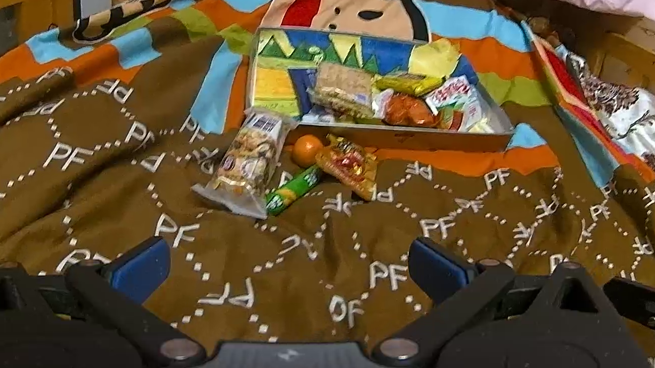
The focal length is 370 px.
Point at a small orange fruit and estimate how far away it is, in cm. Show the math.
Pixel: (306, 150)
Endpoints: (297, 165), (314, 135)
Size in pixels = √((314 - 297)² + (165 - 135)²) = 34 px
Physical size ≈ 3.5 cm
Depth = focal length × physical size / size in pixels = 370 × 3.5 / 34 = 38.1 cm
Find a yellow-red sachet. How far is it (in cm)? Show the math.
Pixel: (350, 166)
Endpoints: (322, 148), (376, 181)
Size in pixels = √((376 - 322)² + (181 - 148)²) = 63 px
Physical size ≈ 6.4 cm
Depth = focal length × physical size / size in pixels = 370 × 6.4 / 63 = 37.6 cm
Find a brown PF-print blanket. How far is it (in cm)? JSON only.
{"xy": [35, 162], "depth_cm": 23.6}
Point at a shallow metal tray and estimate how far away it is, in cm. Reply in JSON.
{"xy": [437, 142], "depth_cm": 43.4}
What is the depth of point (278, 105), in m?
0.488
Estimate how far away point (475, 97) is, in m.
0.497
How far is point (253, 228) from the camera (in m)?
0.271
